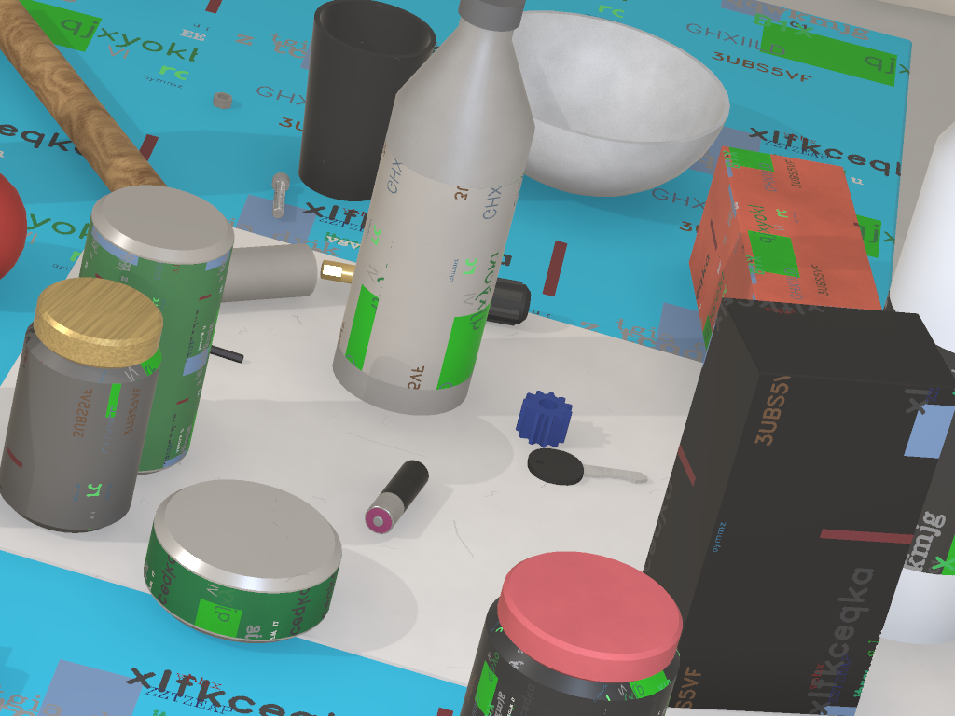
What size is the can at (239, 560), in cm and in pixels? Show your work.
Real size ≈ 8.3 cm
Edge pixels: (150, 539), (334, 583)
Size in pixels = √((334 − 150)² + (583 − 539)²) = 189 px
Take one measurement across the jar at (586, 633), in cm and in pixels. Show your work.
Real size ≈ 8.3 cm
Edge pixels: (481, 633), (680, 633)
Size in pixels = 680 − 481 = 199 px
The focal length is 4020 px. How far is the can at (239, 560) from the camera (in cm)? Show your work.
Distance from the camera = focal length × real size ÷ size in pixels = 4020 × 8.3 ÷ 189 = 176.5 cm
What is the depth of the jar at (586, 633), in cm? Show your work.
Distance from the camera = focal length × real size ÷ size in pixels = 4020 × 8.3 ÷ 199 = 167.7 cm
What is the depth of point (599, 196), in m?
2.194
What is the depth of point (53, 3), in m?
2.265
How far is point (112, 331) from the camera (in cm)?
176.5
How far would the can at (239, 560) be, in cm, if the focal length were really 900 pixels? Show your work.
Distance from the camera = focal length × real size ÷ size in pixels = 900 × 8.3 ÷ 189 = 39.5 cm
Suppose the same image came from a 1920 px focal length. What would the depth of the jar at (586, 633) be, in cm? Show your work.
Distance from the camera = focal length × real size ÷ size in pixels = 1920 × 8.3 ÷ 199 = 80.1 cm
